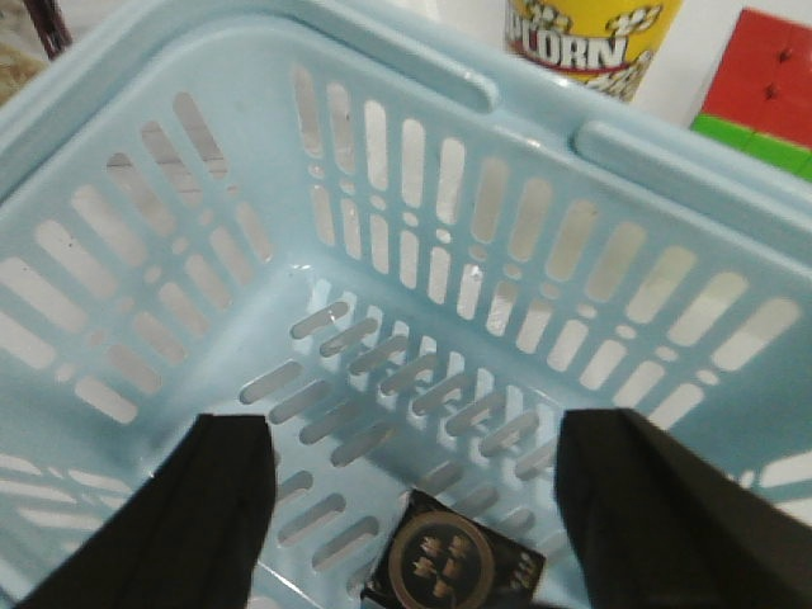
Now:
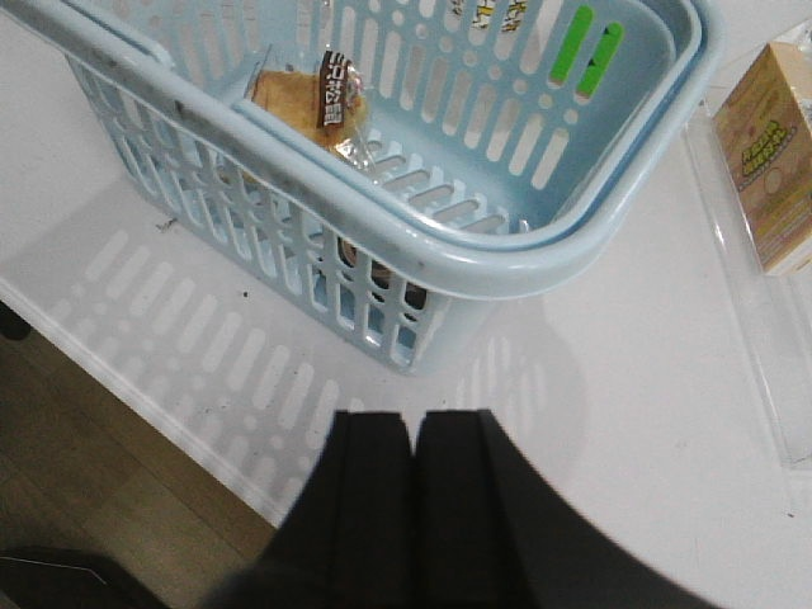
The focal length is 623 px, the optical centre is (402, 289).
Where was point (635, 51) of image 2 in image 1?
out of view
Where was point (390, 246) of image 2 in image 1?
out of view
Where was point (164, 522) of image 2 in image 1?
out of view
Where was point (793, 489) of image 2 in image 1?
out of view
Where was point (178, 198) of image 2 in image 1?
hidden
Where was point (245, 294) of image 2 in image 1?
out of view
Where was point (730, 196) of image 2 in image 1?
out of view
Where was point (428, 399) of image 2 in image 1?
out of view
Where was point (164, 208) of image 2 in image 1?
hidden
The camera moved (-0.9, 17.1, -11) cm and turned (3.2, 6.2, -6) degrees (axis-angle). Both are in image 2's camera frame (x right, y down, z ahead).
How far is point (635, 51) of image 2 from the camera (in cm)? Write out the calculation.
Same point in image 1: out of view, so can't triangulate
Depth by eye ≈ 33.6 cm
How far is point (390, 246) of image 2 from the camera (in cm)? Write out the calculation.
Same point in image 1: out of view, so can't triangulate
Depth by eye ≈ 21.7 cm
